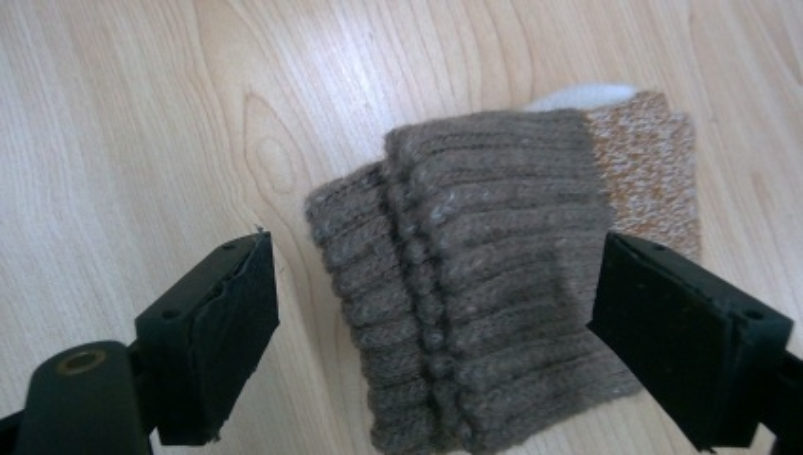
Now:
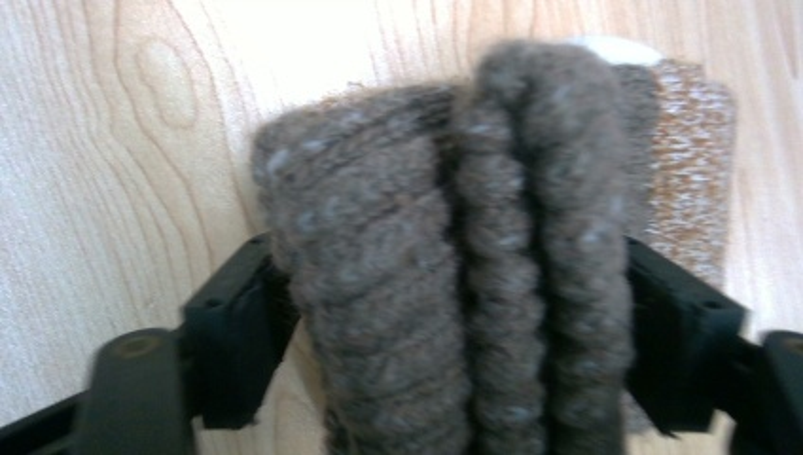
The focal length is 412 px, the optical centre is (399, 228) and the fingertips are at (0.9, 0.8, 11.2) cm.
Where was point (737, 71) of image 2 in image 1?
[734, 88]
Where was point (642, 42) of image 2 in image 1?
[626, 81]
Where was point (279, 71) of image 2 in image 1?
[346, 146]
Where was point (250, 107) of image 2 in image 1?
[329, 174]
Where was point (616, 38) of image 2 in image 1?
[595, 84]
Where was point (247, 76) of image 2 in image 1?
[325, 153]
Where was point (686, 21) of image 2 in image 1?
[673, 56]
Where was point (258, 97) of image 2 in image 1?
[333, 167]
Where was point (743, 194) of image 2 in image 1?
[760, 194]
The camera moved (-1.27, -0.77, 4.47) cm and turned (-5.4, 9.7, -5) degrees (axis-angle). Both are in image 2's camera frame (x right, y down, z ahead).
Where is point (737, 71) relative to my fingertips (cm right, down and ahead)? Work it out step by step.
Same point in image 1: (734, 88)
Lens distortion: small
Without the rotation = (734, 88) rotated by (5.4, -9.7, 5) degrees = (651, 87)
Shift in x = 651 - 737 = -86 px
Pixels from centre = 651 - 399 = 252 px
Depth = (focal length × move right - pixels from centre × move ahead) / shift = (412 × (-1.27) - 252 × 4.47) / (-86) = (-523.24 - 1126.44) / (-86) = -1649.68 / (-86) = 19.2 cm
Right of the camera ≈ 15.9 cm
Down from the camera ≈ -7.4 cm
Offset = (right, down, depth) - fingertips = (15.9, -7.4, 19.2) - (0.9, 0.8, 11.2) = (15.0, -8.2, 8.0) cm
Between the fingers? no
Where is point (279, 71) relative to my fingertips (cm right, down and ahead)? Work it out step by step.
Same point in image 1: (346, 146)
Lens distortion: small
Without the rotation = (346, 146) rotated by (5.4, -9.7, 5) degrees = (280, 93)
Shift in y = 93 - 71 = 22 px
Pixels from centre = 93 - 228 = -135 px
Depth = (focal length × move down - pixels from centre × move ahead) / shift = (412 × (-0.77) - (-135) × 4.47) / 22 = (-317.24 - (-603.45)) / 22 = 286.21 / 22 = 13.0 cm
Right of the camera = (x - centre x) × depth / focal length = (279 - 399) × 13.0 / 412 = -3.8 cm
Down from the camera = (y - centre y) × depth / focal length = (71 - 228) × 13.0 / 412 = -5.0 cm
Offset = (right, down, depth) - fingertips = (-3.8, -5.0, 13.0) - (0.9, 0.8, 11.2) = (-4.7, -5.8, 1.8) cm
Between the fingers? no
